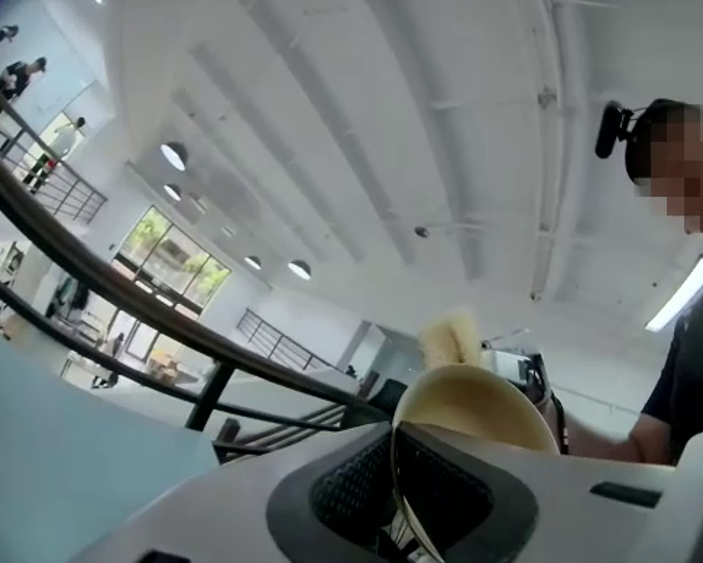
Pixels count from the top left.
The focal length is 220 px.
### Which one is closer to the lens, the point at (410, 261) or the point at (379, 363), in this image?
The point at (410, 261).

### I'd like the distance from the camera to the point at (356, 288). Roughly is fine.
Approximately 5.1 metres.

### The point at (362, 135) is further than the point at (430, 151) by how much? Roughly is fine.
Approximately 0.5 metres.

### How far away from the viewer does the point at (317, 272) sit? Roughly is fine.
Approximately 6.1 metres.

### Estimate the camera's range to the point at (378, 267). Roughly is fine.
Approximately 5.1 metres.

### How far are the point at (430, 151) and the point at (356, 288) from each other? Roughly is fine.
Approximately 3.3 metres.

